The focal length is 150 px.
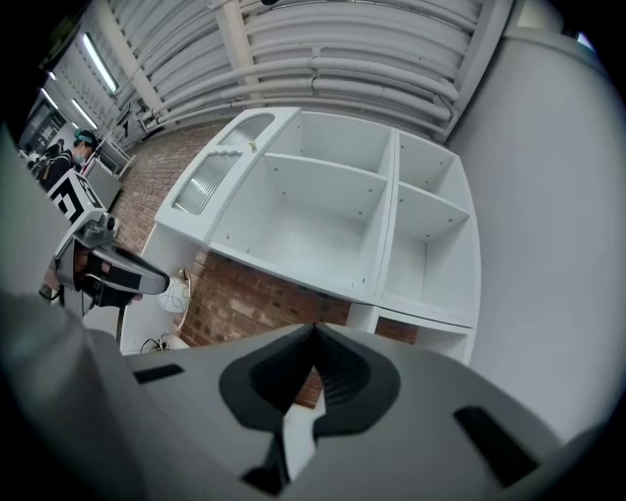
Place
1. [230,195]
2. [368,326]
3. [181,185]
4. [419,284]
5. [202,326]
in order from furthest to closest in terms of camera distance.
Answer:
1. [202,326]
2. [419,284]
3. [181,185]
4. [230,195]
5. [368,326]

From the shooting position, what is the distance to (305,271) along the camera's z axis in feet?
1.807

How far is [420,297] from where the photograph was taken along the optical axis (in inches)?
19.44

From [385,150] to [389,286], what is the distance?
0.552 m

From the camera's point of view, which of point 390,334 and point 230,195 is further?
point 390,334

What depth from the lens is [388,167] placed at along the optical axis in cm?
39.0

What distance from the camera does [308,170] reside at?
0.432m

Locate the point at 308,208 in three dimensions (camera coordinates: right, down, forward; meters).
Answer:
(-0.021, -0.181, 0.630)

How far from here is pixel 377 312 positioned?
269 millimetres

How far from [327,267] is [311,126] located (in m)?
0.627

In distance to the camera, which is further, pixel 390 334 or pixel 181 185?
pixel 390 334

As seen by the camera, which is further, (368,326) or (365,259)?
(365,259)

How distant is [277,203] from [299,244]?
215 mm

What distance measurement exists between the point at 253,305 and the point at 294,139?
2.423ft

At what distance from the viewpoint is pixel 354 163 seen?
670 millimetres

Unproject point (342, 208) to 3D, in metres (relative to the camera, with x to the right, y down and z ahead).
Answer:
(0.115, -0.164, 0.562)

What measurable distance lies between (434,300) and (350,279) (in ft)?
1.003

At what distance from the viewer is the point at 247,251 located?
20.70 inches

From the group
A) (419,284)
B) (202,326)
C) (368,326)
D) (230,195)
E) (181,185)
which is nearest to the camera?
(368,326)

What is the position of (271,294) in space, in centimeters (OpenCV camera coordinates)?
(-17.2, 18.2, 59.2)

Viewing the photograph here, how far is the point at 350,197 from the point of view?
48.8 centimetres

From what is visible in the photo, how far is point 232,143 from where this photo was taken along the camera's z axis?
0.445m

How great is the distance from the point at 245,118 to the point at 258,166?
0.352 metres
